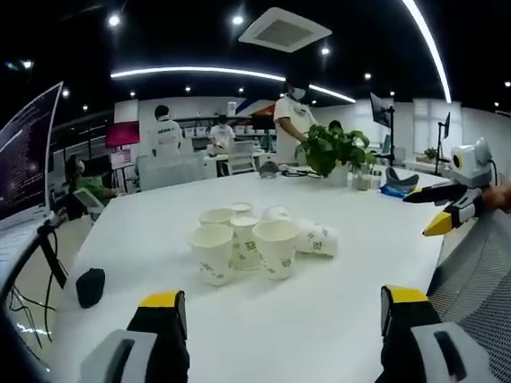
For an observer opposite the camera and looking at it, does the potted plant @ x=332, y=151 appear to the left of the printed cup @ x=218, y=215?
Yes.

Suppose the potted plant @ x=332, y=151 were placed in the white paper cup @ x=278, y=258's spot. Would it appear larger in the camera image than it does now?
Yes.

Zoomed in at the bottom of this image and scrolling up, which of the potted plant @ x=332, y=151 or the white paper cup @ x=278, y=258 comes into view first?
The white paper cup.

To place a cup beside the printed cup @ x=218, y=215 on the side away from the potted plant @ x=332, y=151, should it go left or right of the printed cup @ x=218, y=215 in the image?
Left.

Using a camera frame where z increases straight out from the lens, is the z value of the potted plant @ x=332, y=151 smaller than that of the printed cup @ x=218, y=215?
No.

